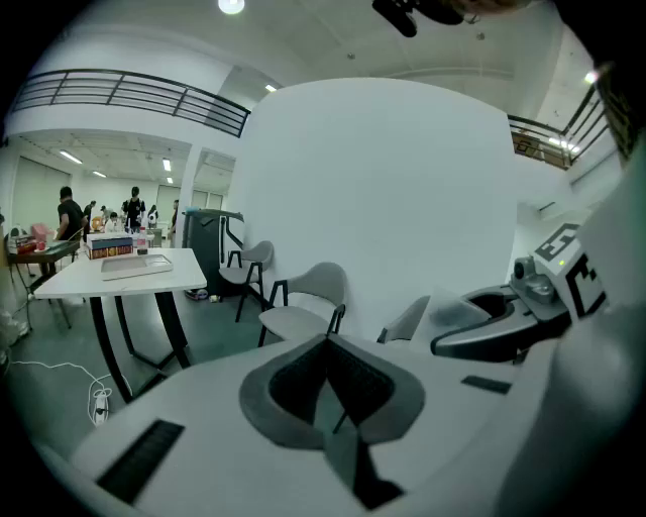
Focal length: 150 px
Q1. Answer this for the image: pixel (334, 166) closer to the camera than pixel (193, 299)?
A1. yes

Q2. distance pixel (193, 299) and pixel (280, 153)
Roughly is fine. Write numbers in words.
A2. seven feet

Q3. Guess how far pixel (292, 221) is from the lens. Roughly is fine. Write numbers in words.
A3. five feet

Q4. Can you tell how far pixel (280, 153) is from the camera? Roughly is fine. Write numbers in words.
A4. five feet

Q5. At what distance from the camera does pixel (293, 159) appear? Roughly is fine. Write numbers in words.
A5. five feet

Q6. Which would the camera see as farther away: pixel (293, 266) or pixel (324, 169)?
A6. pixel (293, 266)

